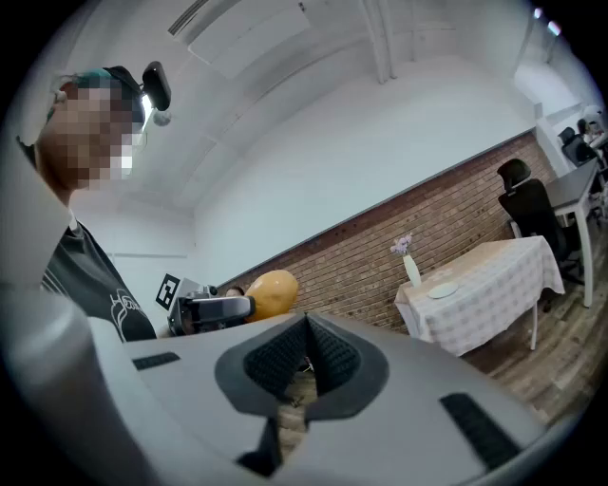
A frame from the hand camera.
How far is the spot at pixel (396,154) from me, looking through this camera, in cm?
105.3 centimeters
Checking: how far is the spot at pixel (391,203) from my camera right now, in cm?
118.6 centimeters
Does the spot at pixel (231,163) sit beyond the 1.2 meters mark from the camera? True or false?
True
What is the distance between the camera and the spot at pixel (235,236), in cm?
185.3 centimeters
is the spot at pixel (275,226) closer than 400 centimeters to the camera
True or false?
True
